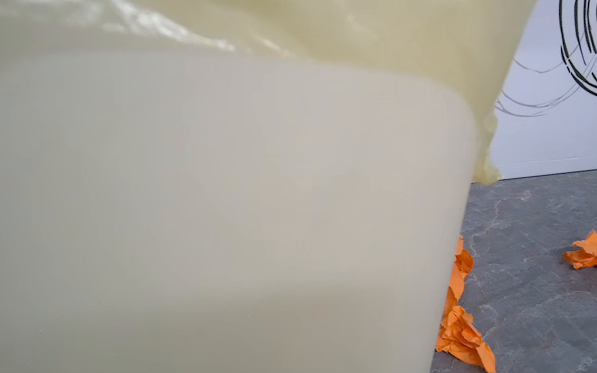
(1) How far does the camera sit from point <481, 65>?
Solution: approx. 8 centimetres
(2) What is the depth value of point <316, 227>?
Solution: approx. 9 centimetres
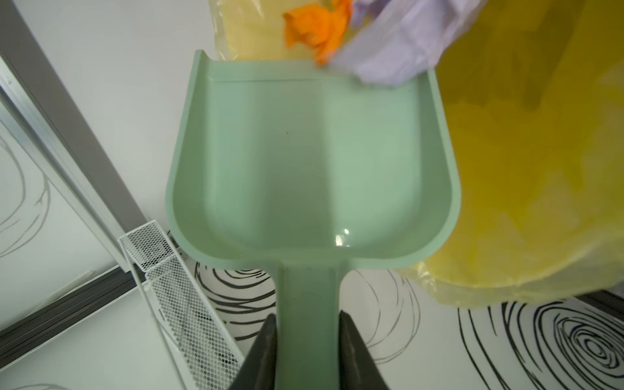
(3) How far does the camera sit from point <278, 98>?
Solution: approx. 14 centimetres
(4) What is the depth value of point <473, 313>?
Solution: approx. 32 centimetres
